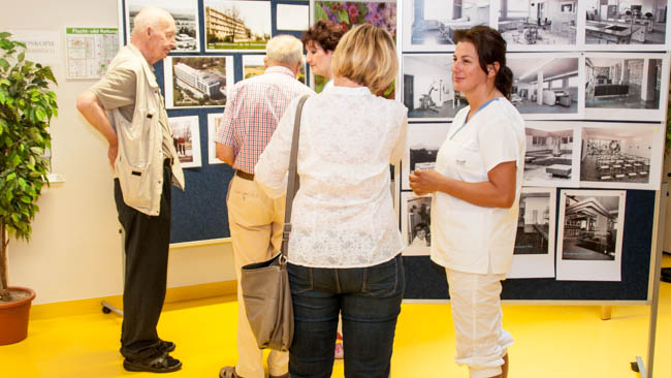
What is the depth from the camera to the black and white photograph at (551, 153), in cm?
282.0
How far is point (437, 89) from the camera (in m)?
2.750
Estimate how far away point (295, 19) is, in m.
4.223
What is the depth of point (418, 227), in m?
2.832
